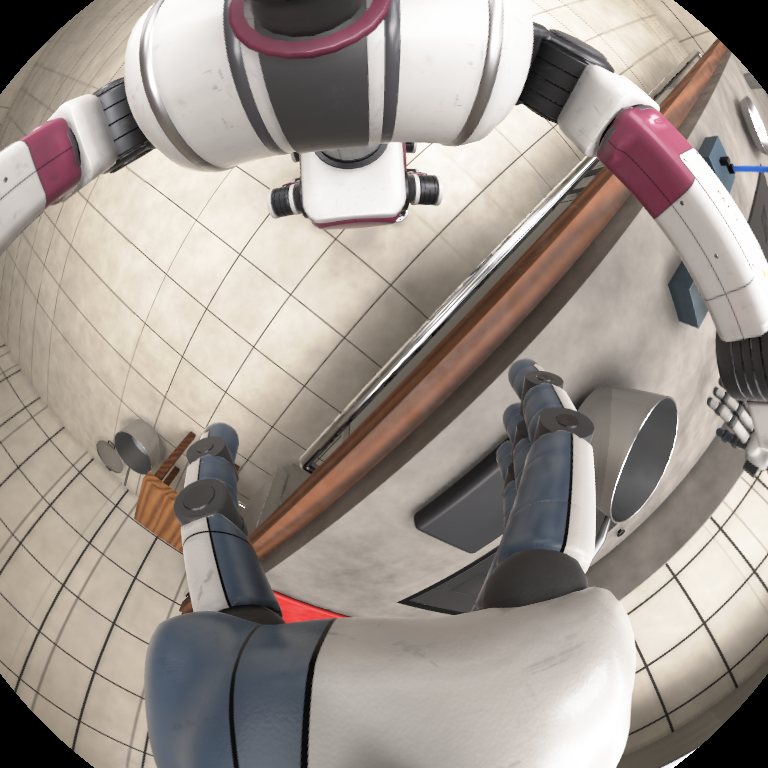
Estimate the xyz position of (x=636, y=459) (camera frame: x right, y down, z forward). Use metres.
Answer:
(0.543, 0.162, 0.441)

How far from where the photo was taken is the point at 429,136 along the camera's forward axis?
0.19 metres

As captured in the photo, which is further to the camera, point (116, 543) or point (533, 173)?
point (116, 543)

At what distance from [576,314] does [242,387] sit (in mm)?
1454

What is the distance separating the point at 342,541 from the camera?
1.887ft

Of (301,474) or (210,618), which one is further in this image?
(301,474)

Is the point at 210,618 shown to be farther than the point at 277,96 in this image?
No

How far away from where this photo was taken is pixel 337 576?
0.64 metres

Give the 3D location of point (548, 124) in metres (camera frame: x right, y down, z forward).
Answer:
(0.847, -1.337, 0.888)

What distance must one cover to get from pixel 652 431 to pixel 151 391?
2183mm

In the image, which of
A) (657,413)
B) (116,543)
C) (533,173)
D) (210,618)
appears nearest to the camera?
(210,618)

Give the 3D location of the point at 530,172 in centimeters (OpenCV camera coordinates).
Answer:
(71.0, -102.5, 101.6)

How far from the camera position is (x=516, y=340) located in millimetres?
450

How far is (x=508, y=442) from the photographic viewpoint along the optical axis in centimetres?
14.1

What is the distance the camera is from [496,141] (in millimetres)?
955

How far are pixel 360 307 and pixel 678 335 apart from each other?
46.56 inches

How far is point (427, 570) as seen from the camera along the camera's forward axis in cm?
64.8

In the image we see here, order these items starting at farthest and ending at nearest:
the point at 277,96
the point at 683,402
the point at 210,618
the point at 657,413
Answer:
the point at 683,402
the point at 657,413
the point at 277,96
the point at 210,618

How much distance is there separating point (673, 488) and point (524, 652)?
1.34 metres

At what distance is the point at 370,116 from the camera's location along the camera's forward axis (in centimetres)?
15.3

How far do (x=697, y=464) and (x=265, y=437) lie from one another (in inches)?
82.64

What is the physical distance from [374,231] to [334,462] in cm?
98.8

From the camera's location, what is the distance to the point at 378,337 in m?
1.33
